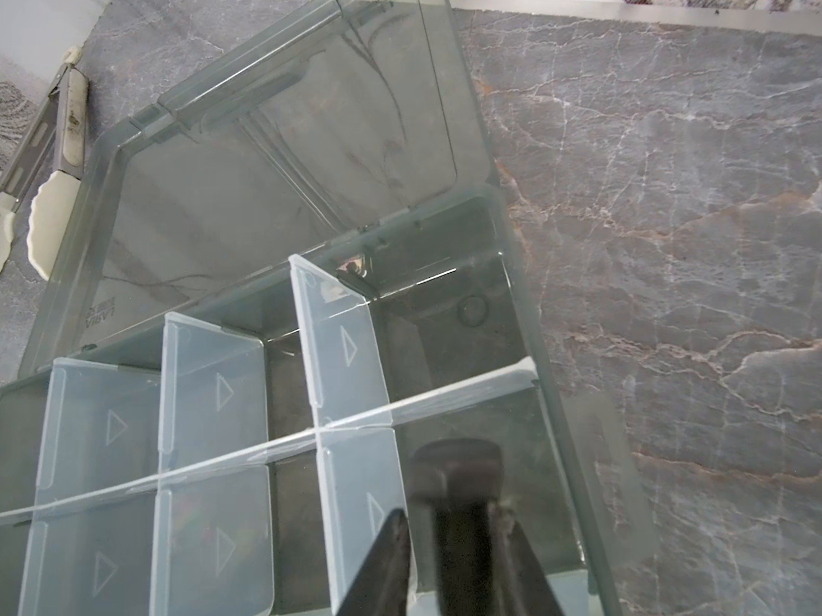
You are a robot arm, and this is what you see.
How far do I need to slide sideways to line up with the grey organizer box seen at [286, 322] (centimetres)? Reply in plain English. That's 8.1 centimeters to the left.
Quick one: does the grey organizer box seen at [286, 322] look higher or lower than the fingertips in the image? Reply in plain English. The grey organizer box seen at [286, 322] is higher in the image.
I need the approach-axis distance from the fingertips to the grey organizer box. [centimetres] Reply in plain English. Looks like 11.3 centimeters.
